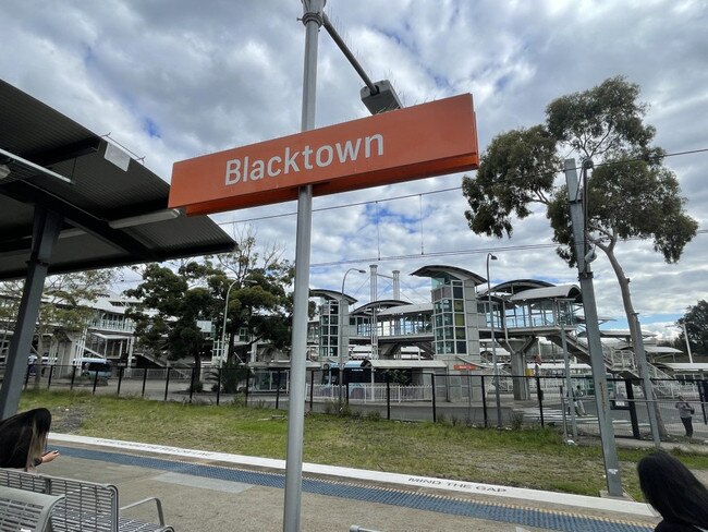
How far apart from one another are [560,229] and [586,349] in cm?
1465

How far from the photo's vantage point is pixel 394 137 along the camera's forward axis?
2.82 m

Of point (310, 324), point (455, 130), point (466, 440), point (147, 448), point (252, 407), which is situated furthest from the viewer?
point (310, 324)

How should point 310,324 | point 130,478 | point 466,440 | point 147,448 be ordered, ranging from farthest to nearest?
1. point 310,324
2. point 466,440
3. point 147,448
4. point 130,478

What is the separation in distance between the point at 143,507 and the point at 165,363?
2239 inches

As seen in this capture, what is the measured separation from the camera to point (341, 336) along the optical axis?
101 ft

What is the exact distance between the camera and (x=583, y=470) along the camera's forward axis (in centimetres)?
836

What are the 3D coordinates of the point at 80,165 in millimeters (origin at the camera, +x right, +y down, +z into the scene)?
(-3879, -1427, 6156)

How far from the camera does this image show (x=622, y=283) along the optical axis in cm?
1534

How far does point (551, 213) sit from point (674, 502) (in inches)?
612

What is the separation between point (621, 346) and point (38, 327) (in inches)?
1686

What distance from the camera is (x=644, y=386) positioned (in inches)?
506

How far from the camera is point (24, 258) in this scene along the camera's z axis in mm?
9898

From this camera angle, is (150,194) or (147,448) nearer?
(150,194)

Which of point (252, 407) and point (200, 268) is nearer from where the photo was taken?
point (252, 407)

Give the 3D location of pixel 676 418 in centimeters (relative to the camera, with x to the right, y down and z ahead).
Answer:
(1020, 480, 1373)

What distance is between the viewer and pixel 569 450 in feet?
33.4

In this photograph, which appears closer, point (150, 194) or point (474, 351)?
point (150, 194)

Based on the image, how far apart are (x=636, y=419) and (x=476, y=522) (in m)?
10.2

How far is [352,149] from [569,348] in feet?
98.5

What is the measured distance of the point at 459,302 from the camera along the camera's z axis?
29.1 m

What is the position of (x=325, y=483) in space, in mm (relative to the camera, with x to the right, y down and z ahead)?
(-435, 3278, 6559)

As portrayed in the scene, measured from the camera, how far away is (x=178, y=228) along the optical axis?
7.71 metres
